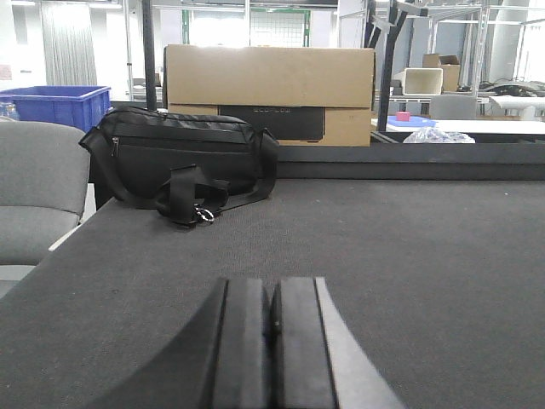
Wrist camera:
Q1. please estimate depth for the blue bin @ column 53, row 104
A1. About 54.8 inches from the camera.

Q2. Depth check: which is nearer the camera, the surface at column 397, row 394 or the cardboard box @ column 268, row 89?
A2. the surface at column 397, row 394

Q3. Depth to the surface at column 348, row 221, please.
A3. The surface at column 348, row 221 sits about 26.6 inches away.

Q4. Does the surface at column 286, row 341 appear deeper in the image than the surface at column 63, row 212?
A4. No

Q5. How far off is the surface at column 279, row 106 from whoever took this picture?
A5. That's 35.8 inches.

Q6. At what distance from the camera does the surface at column 368, row 250 appear?
A6. Roughly 22.5 inches from the viewpoint.

